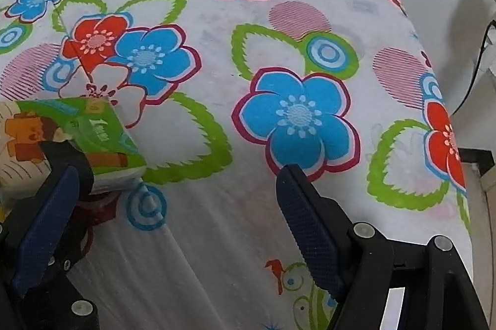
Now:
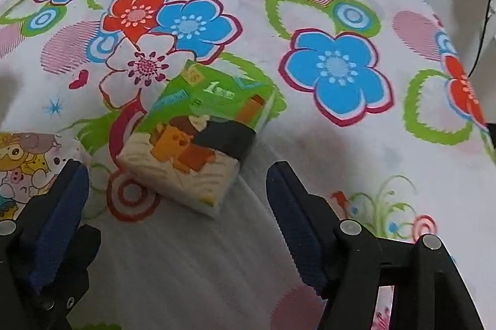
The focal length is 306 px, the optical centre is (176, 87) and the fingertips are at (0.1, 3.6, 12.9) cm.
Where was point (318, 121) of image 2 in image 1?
[266, 179]
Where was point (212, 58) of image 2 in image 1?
[163, 97]
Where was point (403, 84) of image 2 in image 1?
[374, 137]
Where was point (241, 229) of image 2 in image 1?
[163, 287]
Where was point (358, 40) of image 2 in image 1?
[329, 83]
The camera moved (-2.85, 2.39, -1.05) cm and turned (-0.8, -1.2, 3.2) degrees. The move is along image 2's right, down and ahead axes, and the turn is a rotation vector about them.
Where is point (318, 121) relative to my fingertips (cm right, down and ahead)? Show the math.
Match in image 1: (266, 179)
Lens distortion: noticeable, but triangulation still works here
With the camera's turn undone = (266, 179) rotated by (0.8, 1.2, -3.2) degrees = (278, 170)
Parallax in y = 170 − 121 = 49 px
Pixels from centre = 170 − 87 = 83 px
Depth = (focal length × move down − pixels from centre × move ahead) / parallax = (306 × 2.39 − 83 × (-1.05)) / 49 = (731.34 − (-87.15)) / 49 = 818.49 / 49 = 16.7 cm
Right of the camera ≈ 8.5 cm
Down from the camera ≈ 2.0 cm
Offset = (right, down, depth) − fingertips = (8.5, 2.0, 16.7) − (0.1, 3.6, 12.9) = (8.4, -1.6, 3.8) cm
Would closing now pinch that exact spot? no
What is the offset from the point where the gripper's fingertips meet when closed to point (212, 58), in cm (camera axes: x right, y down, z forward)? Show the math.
Match in image 1: (163, 97)
Lens distortion: small
With the camera's turn undone = (163, 97) rotated by (0.8, 1.2, -3.2) degrees = (170, 93)
Parallax in x = 170 − 212 = -42 px
Pixels from centre = 170 − 176 = -6 px
Depth = (focal length × move right − pixels from centre × move ahead) / parallax = (306 × (-2.85) − (-6) × (-1.05)) / (-42) = (-872.1 − 6.3) / (-42) = -878.4 / (-42) = 20.9 cm
Right of the camera = (x − centre x) × depth / focal length = (212 − 176) × 20.9 / 306 = 2.5 cm
Down from the camera = (y − centre y) × depth / focal length = (58 − 87) × 20.9 / 306 = -2.0 cm
Offset = (right, down, depth) − fingertips = (2.5, -2.0, 20.9) − (0.1, 3.6, 12.9) = (2.4, -5.6, 8.0) cm
Would closing now pinch that exact spot? no
